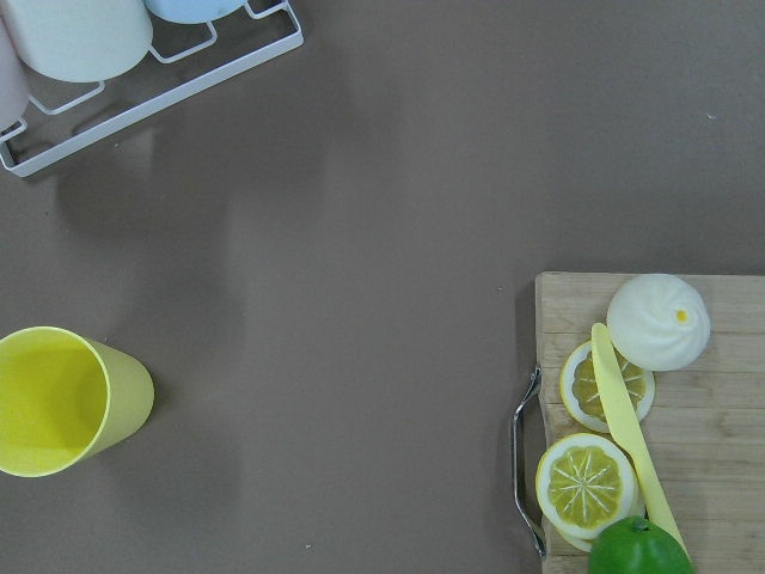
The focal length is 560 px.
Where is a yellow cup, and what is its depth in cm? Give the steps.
Position in the image: (75, 395)
Opposite edges: (77, 335), (77, 460)
Size in pixels = 460 - 335 = 125 px
Physical size ~ 7.3 cm
Distance from the camera = focal length * physical size / size in pixels = 560 * 7.3 / 125 = 32.7 cm
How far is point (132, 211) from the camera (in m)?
0.39
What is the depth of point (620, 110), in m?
0.40
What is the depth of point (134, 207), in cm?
38.7
